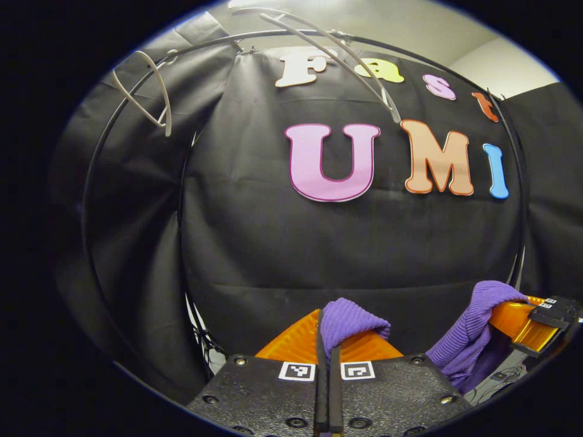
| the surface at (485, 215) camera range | 432 millimeters. |
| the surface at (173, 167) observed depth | 497 millimeters. |
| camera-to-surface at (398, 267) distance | 496 millimeters. |
